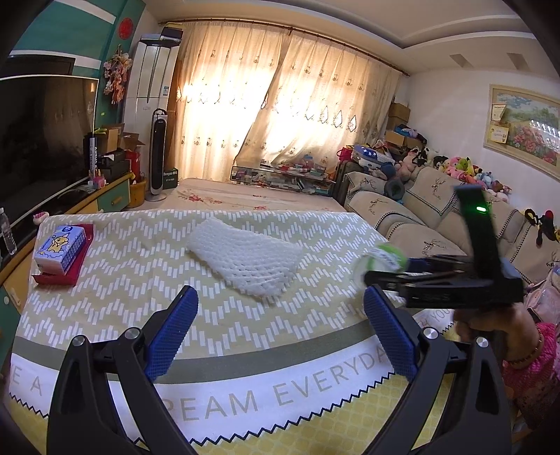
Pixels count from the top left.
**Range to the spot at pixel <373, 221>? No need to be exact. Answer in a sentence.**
The spot at pixel <373, 221> appears at a camera distance of 1.7 m.

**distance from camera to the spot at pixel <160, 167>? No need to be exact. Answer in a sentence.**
Relative to the camera, the spot at pixel <160, 167> sits at a depth of 2.0 m.

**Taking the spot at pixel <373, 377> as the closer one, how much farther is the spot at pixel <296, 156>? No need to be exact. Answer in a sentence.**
The spot at pixel <296, 156> is more remote from the camera than the spot at pixel <373, 377> by 2.6 m.

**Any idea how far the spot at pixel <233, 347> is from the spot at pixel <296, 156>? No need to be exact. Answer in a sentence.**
The straight-line distance between the spot at pixel <233, 347> and the spot at pixel <296, 156> is 2.8 m.

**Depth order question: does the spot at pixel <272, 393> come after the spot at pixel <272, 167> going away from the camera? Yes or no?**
No

